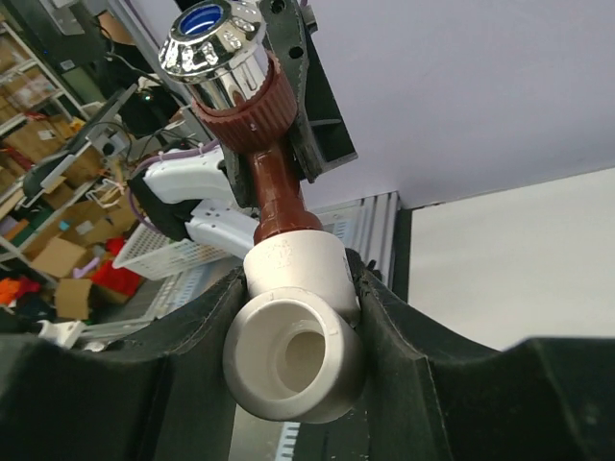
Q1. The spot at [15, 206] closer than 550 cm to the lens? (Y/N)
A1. Y

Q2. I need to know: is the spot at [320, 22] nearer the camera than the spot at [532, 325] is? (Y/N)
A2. N

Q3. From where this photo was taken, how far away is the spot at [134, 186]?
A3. The camera is 49.8 cm from the spot at [134, 186].

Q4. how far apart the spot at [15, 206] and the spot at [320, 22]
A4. roughly 291.7 cm

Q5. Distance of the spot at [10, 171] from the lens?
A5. Roughly 262.5 cm.

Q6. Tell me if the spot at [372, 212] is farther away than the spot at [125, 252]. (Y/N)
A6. N

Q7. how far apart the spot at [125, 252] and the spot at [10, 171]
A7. It's about 240.8 cm.

